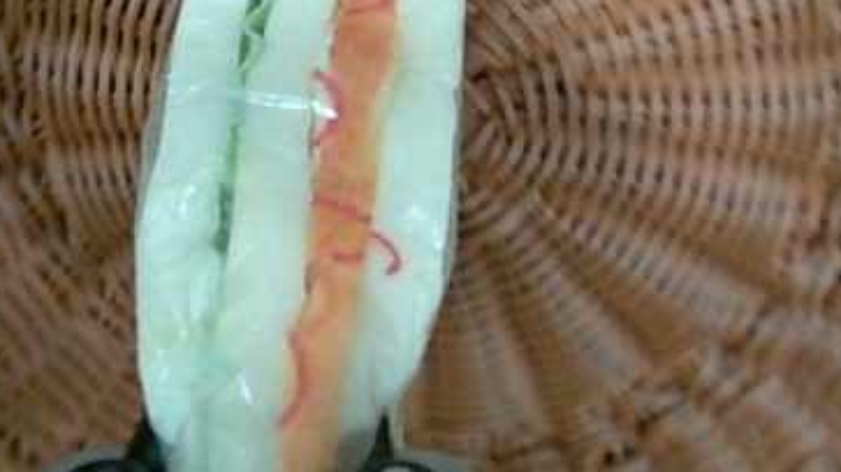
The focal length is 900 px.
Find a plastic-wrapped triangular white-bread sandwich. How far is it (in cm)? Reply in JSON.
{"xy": [300, 179], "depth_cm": 13.9}
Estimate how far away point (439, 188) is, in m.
0.140
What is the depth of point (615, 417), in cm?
24.9
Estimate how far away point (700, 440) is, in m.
0.235
